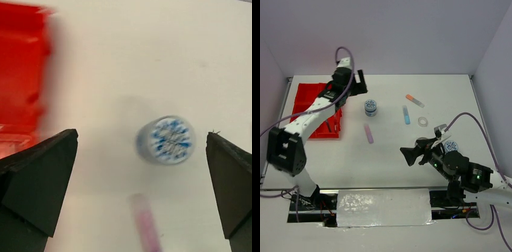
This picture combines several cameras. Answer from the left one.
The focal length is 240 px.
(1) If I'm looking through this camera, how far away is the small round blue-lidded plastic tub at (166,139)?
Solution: 29 cm
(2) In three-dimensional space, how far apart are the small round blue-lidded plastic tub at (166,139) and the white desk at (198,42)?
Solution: 21 cm
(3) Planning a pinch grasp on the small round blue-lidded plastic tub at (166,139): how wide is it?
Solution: 6 cm
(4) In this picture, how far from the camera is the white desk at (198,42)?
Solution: 41 cm
